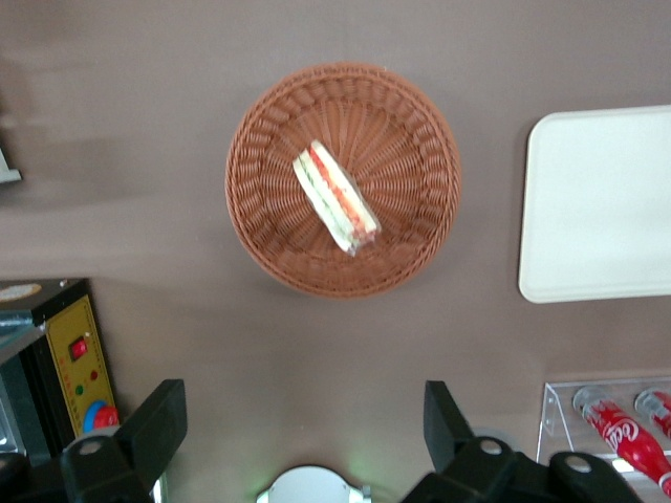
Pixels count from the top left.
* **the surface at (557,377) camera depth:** 0.651 meters
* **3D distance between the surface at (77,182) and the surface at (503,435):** 0.764 meters
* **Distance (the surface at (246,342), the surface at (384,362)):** 0.217 meters
